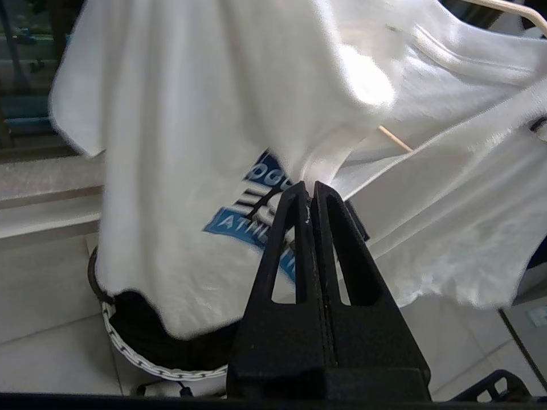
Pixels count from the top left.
Question: Estimate how far from the lens the laundry basket located at (139, 359) is.
Answer: Approximately 70.8 centimeters.

Question: Nearer to camera: the surface at (41, 189), or the surface at (509, 118)?
Answer: The surface at (509, 118).

Question: Along the viewing direction, how far away is the surface at (455, 181)?
Answer: Somewhere near 26.8 centimeters.

Question: Give me the range from the camera to the surface at (466, 201).
Answer: Looks like 29.9 centimeters.

Question: Work out how far the surface at (80, 335) is from the camera's viewpoint.
Answer: About 97.1 centimeters from the camera.

Question: Looking at this photo, what's the depth of the surface at (95, 194)?
Answer: 92.7 centimeters.

Question: Estimate the camera's range to the surface at (534, 136).
Answer: Approximately 24.0 centimeters.

